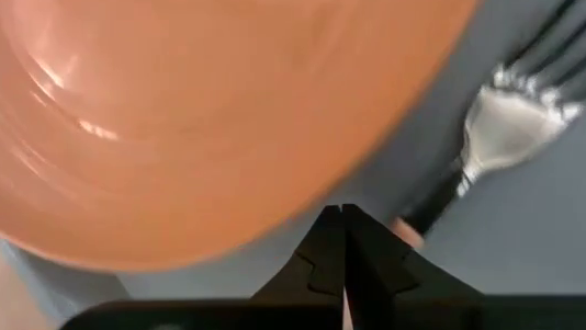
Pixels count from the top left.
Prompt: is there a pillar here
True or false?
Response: false

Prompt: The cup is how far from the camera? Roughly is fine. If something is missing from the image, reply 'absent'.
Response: absent

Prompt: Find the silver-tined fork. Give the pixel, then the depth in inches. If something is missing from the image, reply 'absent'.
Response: (529, 82), 4 in

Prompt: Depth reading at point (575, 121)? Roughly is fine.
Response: 3 in

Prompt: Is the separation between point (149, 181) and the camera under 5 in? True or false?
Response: false

